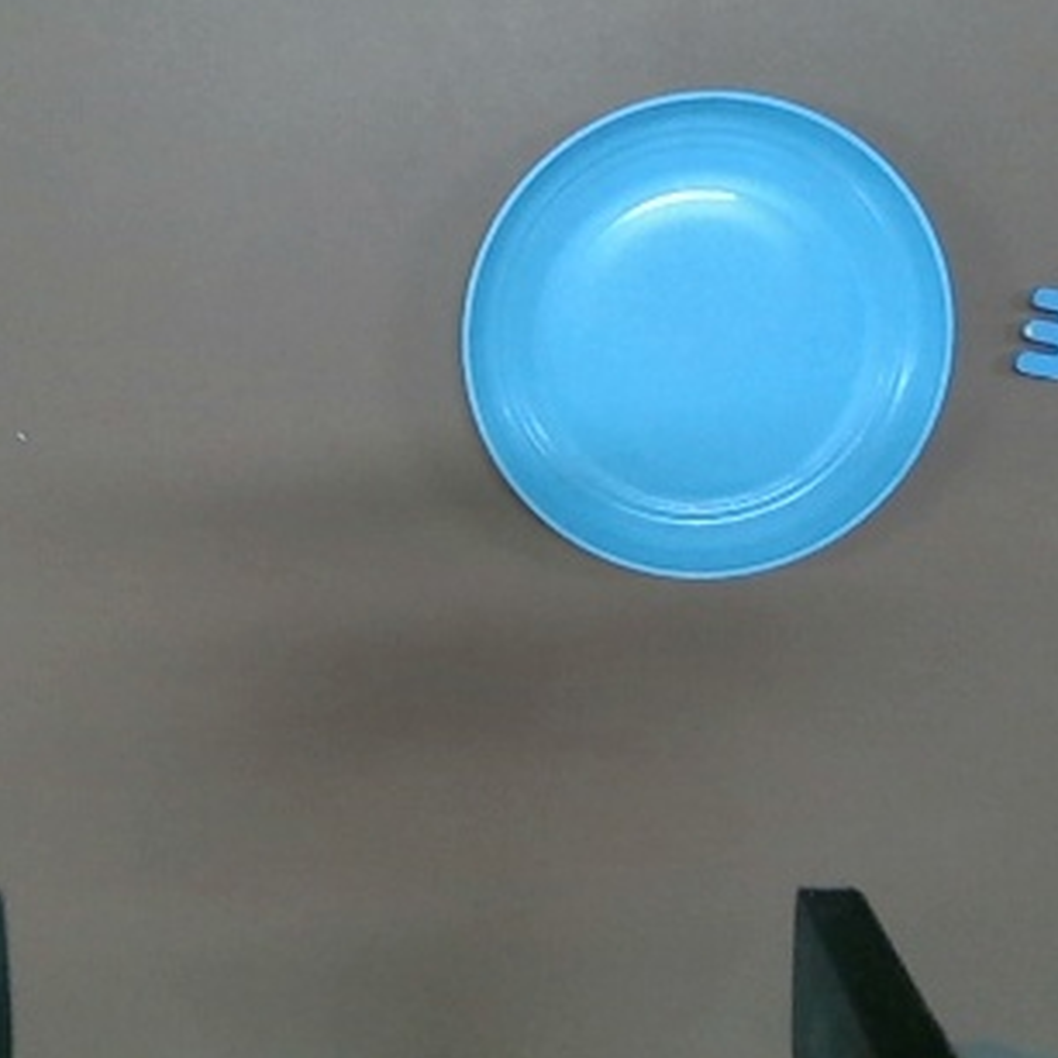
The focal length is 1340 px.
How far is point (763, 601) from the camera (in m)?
0.581
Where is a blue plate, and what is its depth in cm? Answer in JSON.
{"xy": [711, 304], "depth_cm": 55.2}
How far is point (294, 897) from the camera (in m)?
0.608
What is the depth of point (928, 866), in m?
0.602
